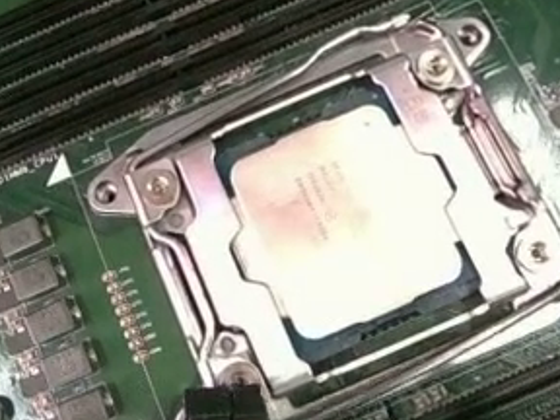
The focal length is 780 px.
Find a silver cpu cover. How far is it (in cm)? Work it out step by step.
Pixel: (352, 212)
Edge pixels: (176, 306), (510, 142)
Span in the image = √((510 - 176)² + (306 - 142)²) = 372 px
Real span ≈ 8.3 cm
Depth = focal length × real span / span in the image = 780 × 8.3 / 372 = 17.4 cm
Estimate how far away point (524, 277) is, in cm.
16.3
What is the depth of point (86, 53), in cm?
19.3
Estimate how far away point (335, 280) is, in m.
0.166
